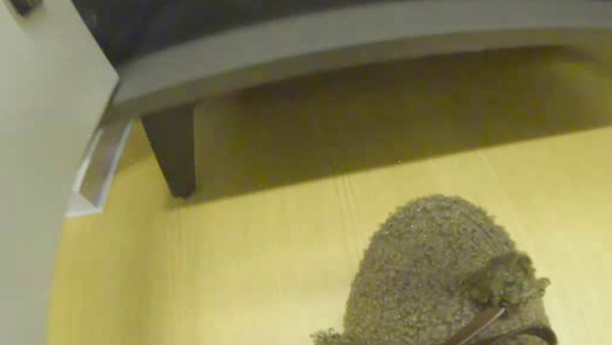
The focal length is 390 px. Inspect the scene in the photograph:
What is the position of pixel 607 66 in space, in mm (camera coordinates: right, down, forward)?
(276, -118, 257)

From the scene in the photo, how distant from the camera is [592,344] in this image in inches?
5.13

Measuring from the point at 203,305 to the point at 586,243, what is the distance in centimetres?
21.8

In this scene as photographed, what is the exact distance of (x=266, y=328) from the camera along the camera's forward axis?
0.174m

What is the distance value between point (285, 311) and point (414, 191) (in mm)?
103

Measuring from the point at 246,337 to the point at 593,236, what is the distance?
202 mm

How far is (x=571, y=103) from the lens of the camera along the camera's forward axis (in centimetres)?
23.3

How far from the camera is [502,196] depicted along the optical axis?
0.195m

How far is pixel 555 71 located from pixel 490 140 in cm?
12.1

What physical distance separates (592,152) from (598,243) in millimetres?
79

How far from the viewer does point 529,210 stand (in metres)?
0.186

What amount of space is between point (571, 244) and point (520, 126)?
0.100 metres

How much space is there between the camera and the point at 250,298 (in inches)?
7.34

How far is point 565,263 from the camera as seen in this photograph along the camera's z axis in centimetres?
16.2

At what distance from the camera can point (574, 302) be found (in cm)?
14.7

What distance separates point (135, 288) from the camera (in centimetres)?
20.0

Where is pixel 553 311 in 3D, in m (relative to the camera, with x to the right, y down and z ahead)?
(0.122, 0.079, 0.148)

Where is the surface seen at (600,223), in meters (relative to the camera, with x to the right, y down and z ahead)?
(0.172, 0.033, 0.171)
